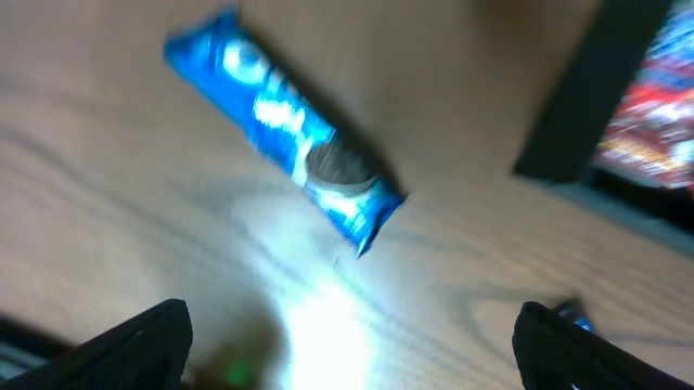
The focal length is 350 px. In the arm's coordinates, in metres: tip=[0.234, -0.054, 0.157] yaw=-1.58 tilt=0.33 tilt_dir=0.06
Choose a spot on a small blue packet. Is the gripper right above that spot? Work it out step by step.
Small blue packet: at (213, 54)
Spot straight below the gripper: (353, 223)
Offset right in the picture ≈ -0.088 m
Offset up in the picture ≈ 0.103 m
Picture right, in the arm's axes = (cos(yaw), sin(yaw)) = (cos(-1.58), sin(-1.58)) = (-0.009, -1.000)
Picture up, in the arm's axes = (-sin(yaw), cos(yaw)) = (1.000, -0.009)
Move = offset right * picture right + offset up * picture up = -0.088 * (-0.009, -1.000) + 0.103 * (1.000, -0.009) = (0.104, 0.087) m
Goal = tip + move = (0.234, -0.054) + (0.104, 0.087) = (0.338, 0.033) m
Distance to move = sqrt(0.104^2 + 0.087^2) = 0.136 m
Lined up (within 0.02 m)? 0.136 >= 0.02, so no
